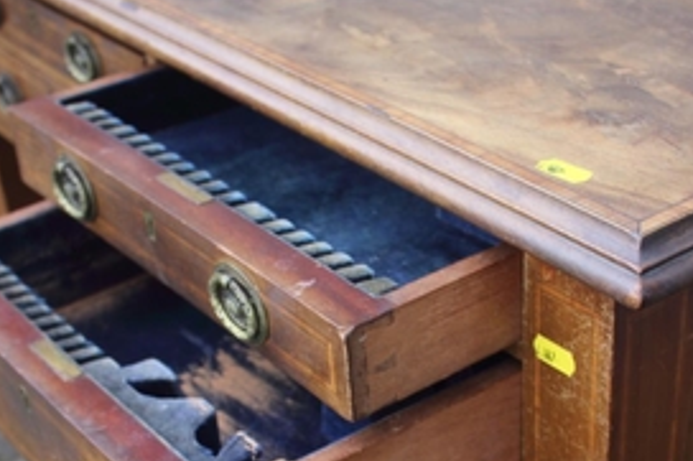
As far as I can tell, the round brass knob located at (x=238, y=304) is 3.9 feet from the camera.
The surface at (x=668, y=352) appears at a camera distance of 3.8 feet.
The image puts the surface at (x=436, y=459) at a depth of 4.0 feet.
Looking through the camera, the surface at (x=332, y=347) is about 3.7 feet away.
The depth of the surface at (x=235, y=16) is 4.5 feet.
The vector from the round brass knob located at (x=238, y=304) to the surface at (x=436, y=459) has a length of 0.5 feet.
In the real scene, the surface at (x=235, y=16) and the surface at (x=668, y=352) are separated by 1.3 feet, point to point.
